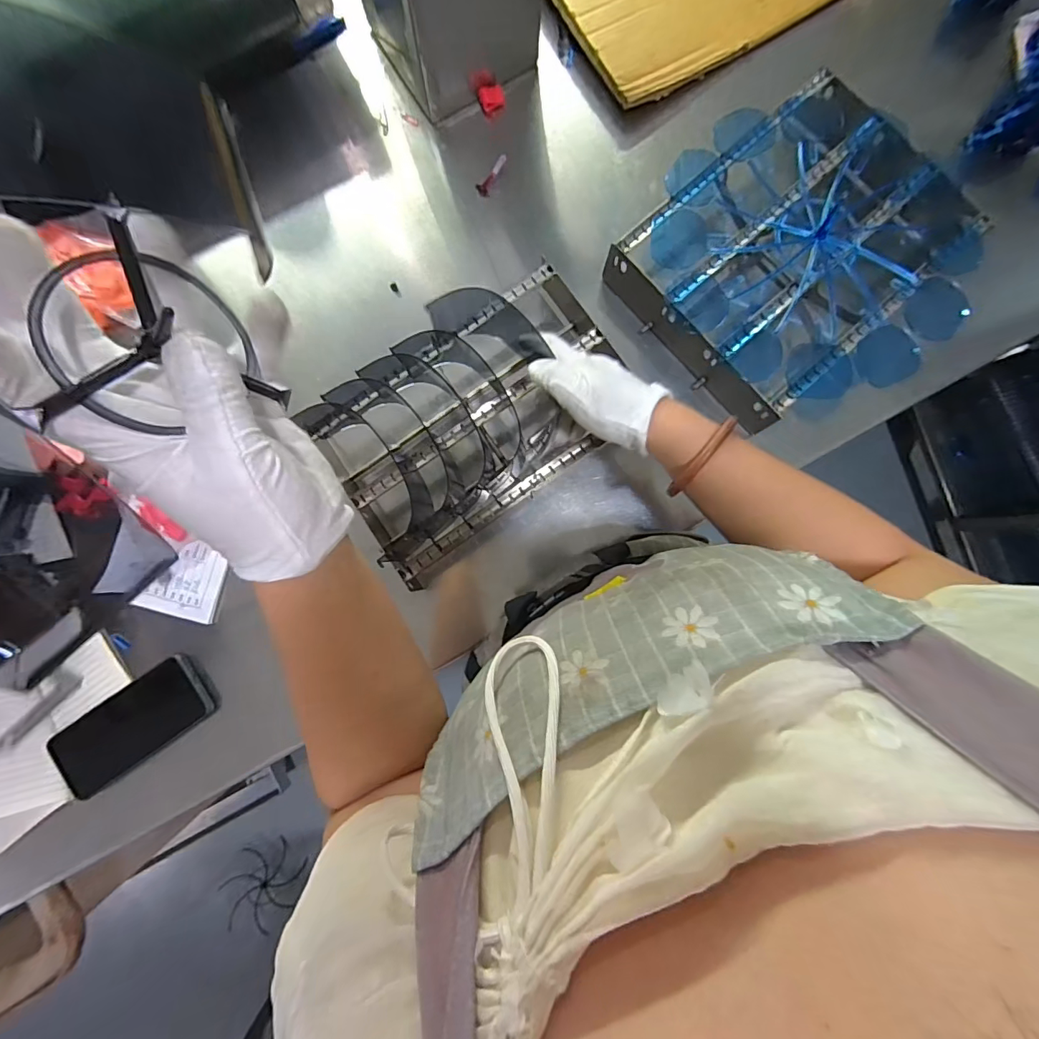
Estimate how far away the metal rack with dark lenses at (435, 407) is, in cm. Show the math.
Edge pixels: (356, 507), (591, 316)
True size ≈ 32.4 cm
Size in the image = sqrt((591 - 356)^2 + (507 - 316)^2) = 303 px
Focal length ≈ 480 px
Depth = focal length * true size / size in the image = 480 * 32.4 / 303 = 51.3 cm
